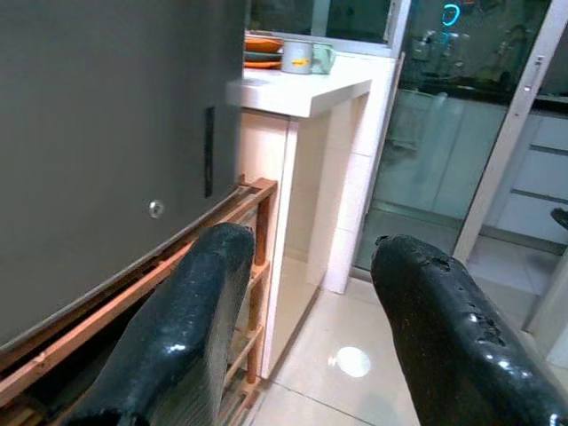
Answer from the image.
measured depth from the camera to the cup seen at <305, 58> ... 37 in.
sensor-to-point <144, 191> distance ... 14 in.
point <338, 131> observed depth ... 35 in.
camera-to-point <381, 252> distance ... 4 in.
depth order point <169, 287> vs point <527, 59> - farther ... Point <527, 59>.
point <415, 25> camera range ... 41 in.
